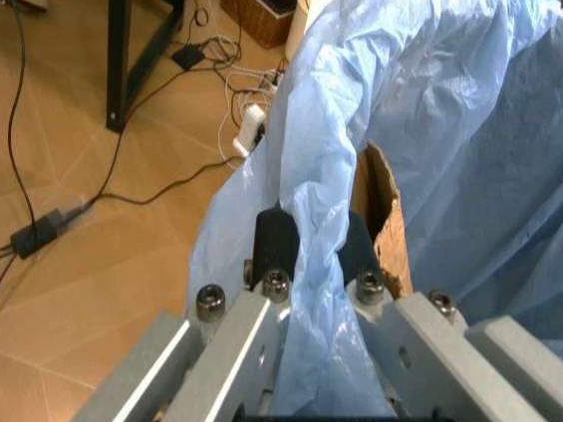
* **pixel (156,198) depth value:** 112.7 cm
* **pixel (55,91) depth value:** 118.0 cm
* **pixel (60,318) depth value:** 83.4 cm
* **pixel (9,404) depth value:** 71.5 cm
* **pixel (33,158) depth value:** 101.8 cm
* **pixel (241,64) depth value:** 175.9 cm
